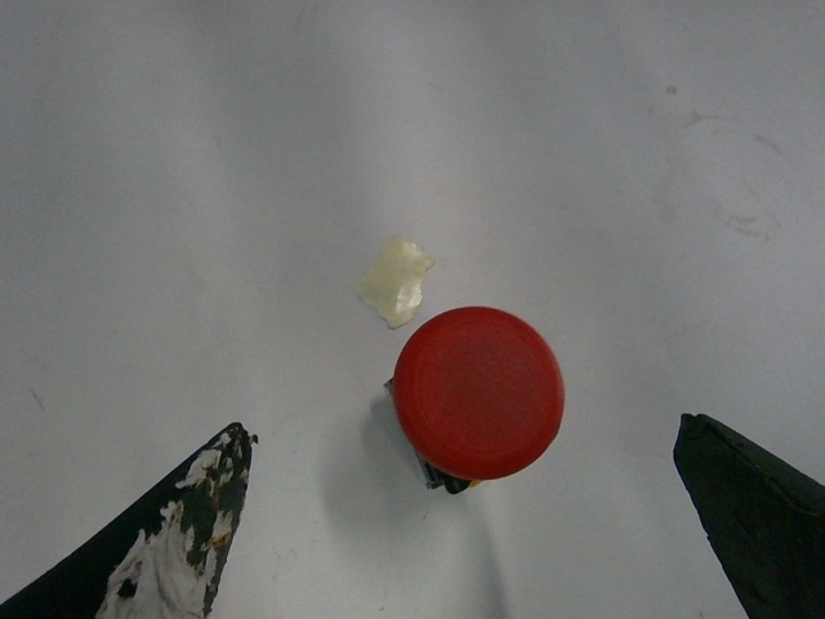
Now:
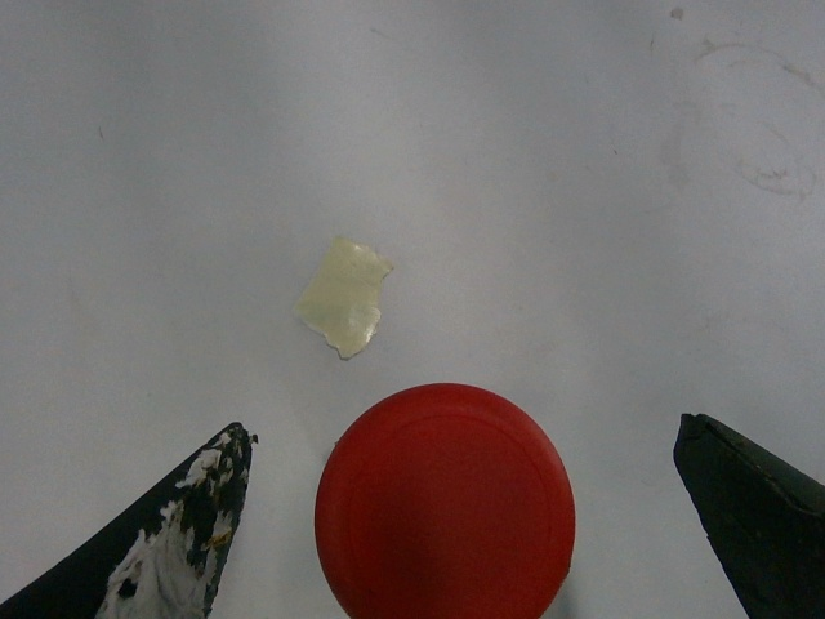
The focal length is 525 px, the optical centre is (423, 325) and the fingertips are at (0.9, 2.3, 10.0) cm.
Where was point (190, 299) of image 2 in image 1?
[276, 275]
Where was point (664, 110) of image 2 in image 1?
[657, 162]
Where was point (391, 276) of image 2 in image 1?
[432, 269]
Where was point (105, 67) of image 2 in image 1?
[224, 97]
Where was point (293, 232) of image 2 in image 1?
[359, 230]
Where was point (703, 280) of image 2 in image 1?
[682, 296]
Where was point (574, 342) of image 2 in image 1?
[574, 334]
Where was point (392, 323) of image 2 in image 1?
[431, 304]
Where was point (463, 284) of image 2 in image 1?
[489, 280]
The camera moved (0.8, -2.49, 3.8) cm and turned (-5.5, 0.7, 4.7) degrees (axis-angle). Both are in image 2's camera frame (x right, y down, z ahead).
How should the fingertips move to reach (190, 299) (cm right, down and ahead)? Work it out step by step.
In image 1: (276, 275)
Lens distortion: small
With the camera's turn undone = (276, 275) rotated by (5.5, -0.7, -4.7) degrees = (261, 236)
Parallax in x = 261 - 190 = 71 px
Pixels from centre = 261 - 423 = -162 px
Depth = (focal length * move right - pixels from centre * move ahead) / parallax = (525 * 0.8 - (-162) * 3.8) / 71 = (420 - (-615.6)) / 71 = 1035.6 / 71 = 14.6 cm
Right of the camera = (x - centre x) * depth / focal length = (190 - 423) * 14.6 / 525 = -6.5 cm
Down from the camera = (y - centre y) * depth / focal length = (299 - 325) * 14.6 / 525 = -0.7 cm
Offset = (right, down, depth) - fingertips = (-6.5, -0.7, 14.6) - (0.9, 2.3, 10.0) = (-7.4, -3.0, 4.6) cm
Between the fingers? no
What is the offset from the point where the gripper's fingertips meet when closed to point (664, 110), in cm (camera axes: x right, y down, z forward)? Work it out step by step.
In image 1: (657, 162)
Lens distortion: small
With the camera's turn undone = (657, 162) rotated by (5.5, -0.7, -4.7) degrees = (641, 87)
Parallax in x = 641 - 664 = -23 px
Pixels from centre = 641 - 423 = 218 px
Depth = (focal length * move right - pixels from centre * move ahead) / parallax = (525 * 0.8 - 218 * 3.8) / (-23) = (420 - 828.4) / (-23) = -408.4 / (-23) = 17.8 cm
Right of the camera: about 8.2 cm
Down from the camera: about -7.4 cm
Offset = (right, down, depth) - fingertips = (8.2, -7.4, 17.8) - (0.9, 2.3, 10.0) = (7.3, -9.7, 7.8) cm
Between the fingers? no
